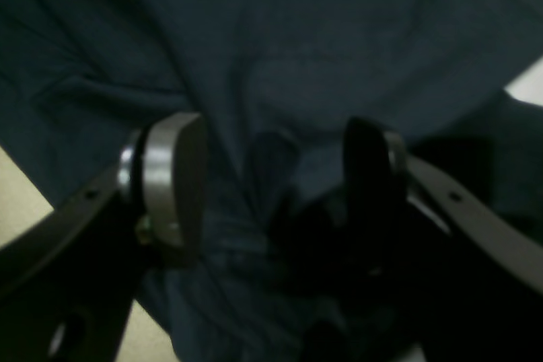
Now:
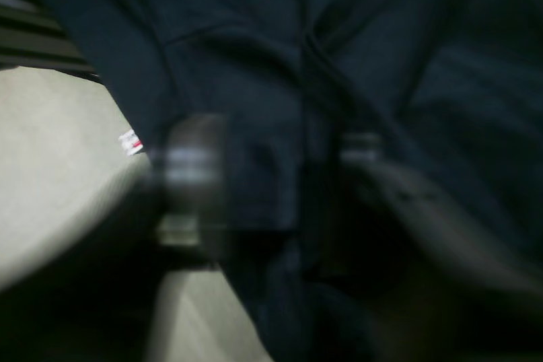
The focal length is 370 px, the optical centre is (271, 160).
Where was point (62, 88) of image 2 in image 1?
hidden
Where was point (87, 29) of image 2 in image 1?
out of view
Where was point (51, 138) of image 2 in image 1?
hidden
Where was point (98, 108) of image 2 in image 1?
hidden
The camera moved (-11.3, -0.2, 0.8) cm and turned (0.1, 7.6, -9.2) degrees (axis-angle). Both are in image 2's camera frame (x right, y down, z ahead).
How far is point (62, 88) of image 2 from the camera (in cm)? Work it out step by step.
In image 1: hidden, so can't triangulate
Depth: about 112.1 cm
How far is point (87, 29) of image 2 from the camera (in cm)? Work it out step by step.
In image 1: out of view, so can't triangulate
Depth: about 21.0 cm
